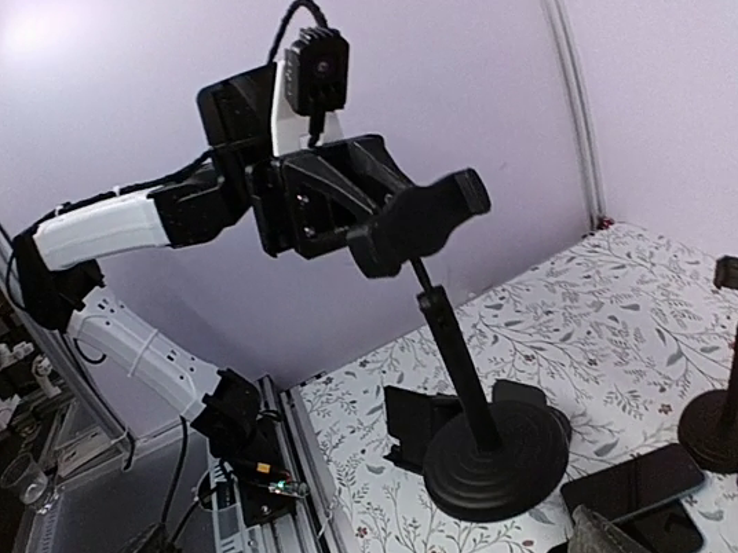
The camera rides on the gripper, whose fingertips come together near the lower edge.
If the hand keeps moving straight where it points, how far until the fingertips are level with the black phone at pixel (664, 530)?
16.2 cm

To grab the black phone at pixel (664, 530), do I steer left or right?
right

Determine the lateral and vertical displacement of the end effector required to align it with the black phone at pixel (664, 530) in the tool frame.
27.8 cm to the right / 24.6 cm down

